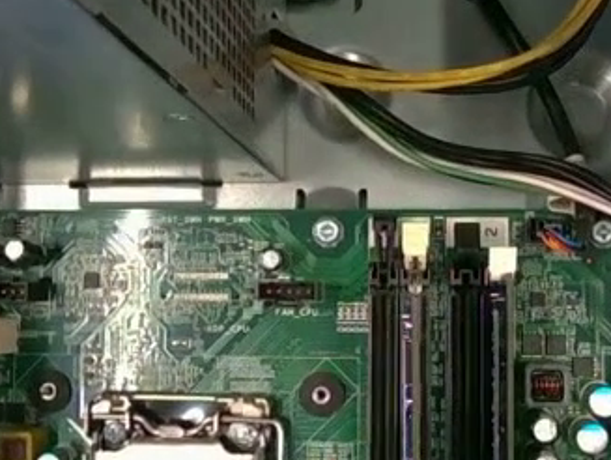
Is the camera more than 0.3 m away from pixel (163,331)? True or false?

False.

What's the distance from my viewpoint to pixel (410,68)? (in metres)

Roughly 0.209 m.

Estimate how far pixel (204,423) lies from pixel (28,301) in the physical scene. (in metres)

Roughly 0.059 m.

